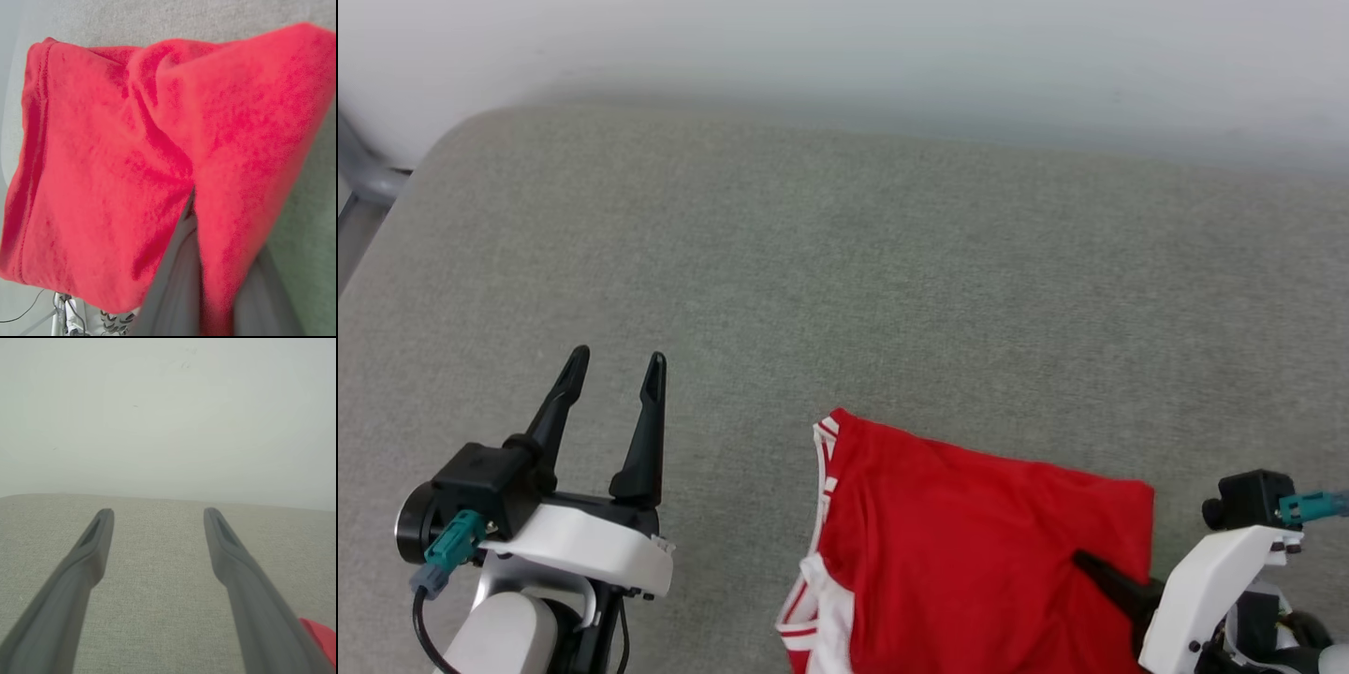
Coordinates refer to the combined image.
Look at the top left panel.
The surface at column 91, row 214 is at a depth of 141 millimetres.
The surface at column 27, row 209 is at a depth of 181 millimetres.
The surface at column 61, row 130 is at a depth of 167 millimetres.
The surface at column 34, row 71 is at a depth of 187 millimetres.
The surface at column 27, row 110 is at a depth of 188 millimetres.
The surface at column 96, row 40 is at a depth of 212 millimetres.
